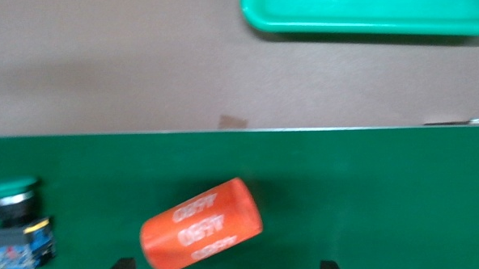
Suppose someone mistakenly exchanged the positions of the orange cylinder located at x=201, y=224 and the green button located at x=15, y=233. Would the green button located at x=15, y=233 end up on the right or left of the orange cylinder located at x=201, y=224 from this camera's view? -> right
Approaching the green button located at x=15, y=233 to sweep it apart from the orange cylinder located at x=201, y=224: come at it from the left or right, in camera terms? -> right
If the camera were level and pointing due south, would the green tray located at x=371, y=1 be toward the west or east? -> west
